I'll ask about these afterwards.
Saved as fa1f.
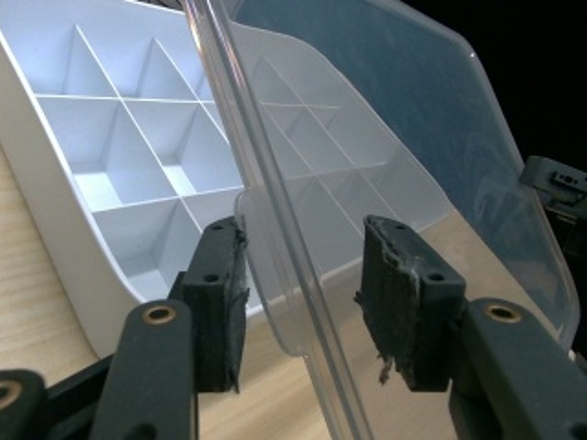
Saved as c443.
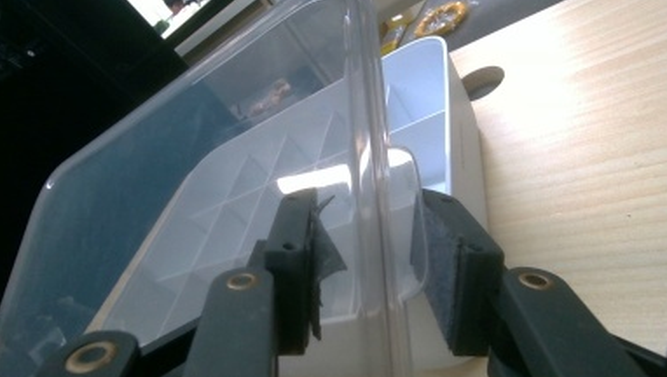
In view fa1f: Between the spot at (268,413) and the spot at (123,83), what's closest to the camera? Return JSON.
{"value": "spot at (268,413)"}

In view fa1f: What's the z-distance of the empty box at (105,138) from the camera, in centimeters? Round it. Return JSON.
{"value_cm": 25}

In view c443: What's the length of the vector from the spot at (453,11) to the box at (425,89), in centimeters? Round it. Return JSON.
{"value_cm": 86}

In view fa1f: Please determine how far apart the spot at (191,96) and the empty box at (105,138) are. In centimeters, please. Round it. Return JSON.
{"value_cm": 7}

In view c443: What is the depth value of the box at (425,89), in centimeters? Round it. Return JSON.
{"value_cm": 32}

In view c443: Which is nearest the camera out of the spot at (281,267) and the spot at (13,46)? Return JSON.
{"value": "spot at (281,267)"}

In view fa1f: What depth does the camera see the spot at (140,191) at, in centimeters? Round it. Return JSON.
{"value_cm": 25}

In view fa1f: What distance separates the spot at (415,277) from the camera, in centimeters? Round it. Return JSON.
{"value_cm": 8}

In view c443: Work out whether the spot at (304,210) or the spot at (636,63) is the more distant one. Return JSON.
{"value": "spot at (636,63)"}

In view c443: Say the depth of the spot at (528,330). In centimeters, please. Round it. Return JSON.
{"value_cm": 6}

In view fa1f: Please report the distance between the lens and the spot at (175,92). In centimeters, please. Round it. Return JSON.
{"value_cm": 29}

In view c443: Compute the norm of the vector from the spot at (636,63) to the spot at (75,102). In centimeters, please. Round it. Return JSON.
{"value_cm": 182}

